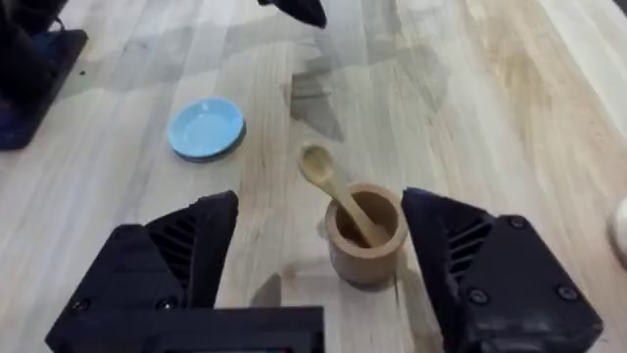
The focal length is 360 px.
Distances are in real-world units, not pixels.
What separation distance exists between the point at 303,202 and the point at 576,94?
307mm

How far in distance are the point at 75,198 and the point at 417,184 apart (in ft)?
1.080

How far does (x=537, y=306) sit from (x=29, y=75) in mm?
526

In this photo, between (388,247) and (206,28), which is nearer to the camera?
(388,247)

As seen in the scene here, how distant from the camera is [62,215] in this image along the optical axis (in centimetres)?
34.0

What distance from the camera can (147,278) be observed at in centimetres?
12.0

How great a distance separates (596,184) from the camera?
31.5 cm

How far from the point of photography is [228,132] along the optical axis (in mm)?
374

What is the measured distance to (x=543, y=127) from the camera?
35.3 cm

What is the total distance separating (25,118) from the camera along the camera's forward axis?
40.2 cm

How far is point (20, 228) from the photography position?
33.5 centimetres

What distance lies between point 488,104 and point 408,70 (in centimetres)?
9.6

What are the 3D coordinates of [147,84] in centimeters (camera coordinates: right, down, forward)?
(-20.7, -10.5, 43.6)

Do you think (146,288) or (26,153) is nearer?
(146,288)

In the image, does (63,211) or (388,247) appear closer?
(388,247)

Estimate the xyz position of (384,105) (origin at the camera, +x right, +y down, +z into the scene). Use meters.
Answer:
(0.072, -0.071, 0.386)

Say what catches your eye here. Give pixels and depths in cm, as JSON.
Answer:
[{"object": "container", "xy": [364, 235], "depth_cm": 27.0}]

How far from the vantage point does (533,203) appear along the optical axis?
31.0cm
